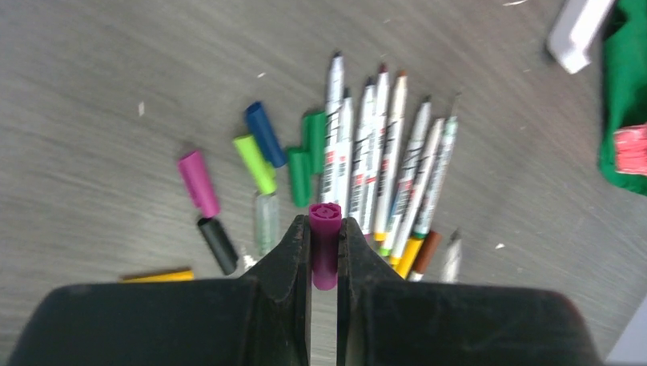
How much more remote from the camera is the point at x=633, y=162 than the point at x=266, y=200?
=> By about 16.1 centimetres.
I'm trying to tell which is farther from the camera, the point at x=54, y=357 or the point at x=279, y=283.
=> It's the point at x=279, y=283.
Find the distance between the point at x=126, y=238 and the point at x=266, y=200.
=> Somewhere around 8.6 centimetres.
What is the direct line distance between the point at x=638, y=307 and the point at x=274, y=211?
=> About 77.9 centimetres apart.
